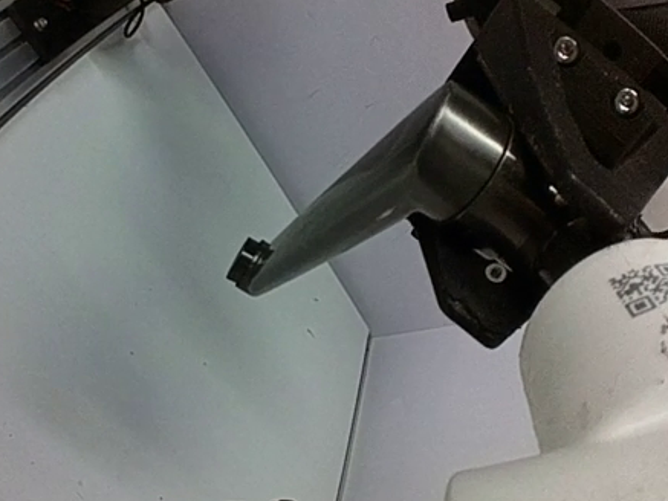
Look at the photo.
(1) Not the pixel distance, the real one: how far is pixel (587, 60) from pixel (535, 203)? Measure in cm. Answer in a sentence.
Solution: distance from pixel (587, 60) to pixel (535, 203) is roughly 5.5 centimetres
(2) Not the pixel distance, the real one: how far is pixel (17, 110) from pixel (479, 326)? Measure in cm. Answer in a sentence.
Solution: distance from pixel (17, 110) to pixel (479, 326) is roughly 45.2 centimetres
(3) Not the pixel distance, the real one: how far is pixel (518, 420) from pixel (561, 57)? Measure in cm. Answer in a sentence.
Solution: distance from pixel (518, 420) to pixel (561, 57) is roughly 80.2 centimetres
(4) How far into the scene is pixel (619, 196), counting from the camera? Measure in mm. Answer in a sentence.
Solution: The camera sees pixel (619, 196) at a depth of 87 millimetres.
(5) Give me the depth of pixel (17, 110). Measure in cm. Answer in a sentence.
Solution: Pixel (17, 110) has a depth from the camera of 39.9 centimetres.
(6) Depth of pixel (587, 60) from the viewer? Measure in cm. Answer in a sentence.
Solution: In this image, the depth of pixel (587, 60) is roughly 12.1 centimetres.
